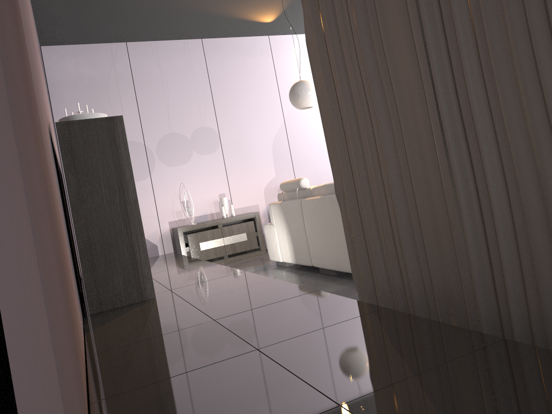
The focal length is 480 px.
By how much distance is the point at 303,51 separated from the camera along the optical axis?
7.09m

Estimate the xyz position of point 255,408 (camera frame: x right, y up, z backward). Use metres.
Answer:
(-0.05, -0.52, -1.09)

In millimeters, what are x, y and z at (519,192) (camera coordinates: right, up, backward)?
(660, -25, -1292)

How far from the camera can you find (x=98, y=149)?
2702 mm

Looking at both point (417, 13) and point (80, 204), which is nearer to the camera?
point (417, 13)

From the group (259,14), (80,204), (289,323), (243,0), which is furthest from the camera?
(259,14)

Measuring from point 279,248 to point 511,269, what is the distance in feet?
11.6

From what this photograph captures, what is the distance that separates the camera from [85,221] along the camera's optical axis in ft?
8.68

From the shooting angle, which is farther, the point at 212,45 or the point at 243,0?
the point at 212,45

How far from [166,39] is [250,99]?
136cm

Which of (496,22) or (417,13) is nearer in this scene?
(496,22)

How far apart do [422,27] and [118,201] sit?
1.91 m

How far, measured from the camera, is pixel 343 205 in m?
2.15

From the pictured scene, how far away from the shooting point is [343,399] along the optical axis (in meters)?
1.06

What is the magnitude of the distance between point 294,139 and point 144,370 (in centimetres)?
558

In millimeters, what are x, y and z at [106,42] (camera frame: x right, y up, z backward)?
(-2132, 1768, -6005)

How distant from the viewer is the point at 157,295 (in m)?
2.84

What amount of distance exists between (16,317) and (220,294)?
7.13 ft

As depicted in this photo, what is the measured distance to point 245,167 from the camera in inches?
259

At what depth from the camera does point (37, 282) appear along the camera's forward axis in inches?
23.0

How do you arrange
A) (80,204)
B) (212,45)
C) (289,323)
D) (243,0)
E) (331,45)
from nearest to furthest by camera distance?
1. (289,323)
2. (331,45)
3. (80,204)
4. (243,0)
5. (212,45)

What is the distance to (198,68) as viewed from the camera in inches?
254

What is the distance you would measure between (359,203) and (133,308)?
1.37m
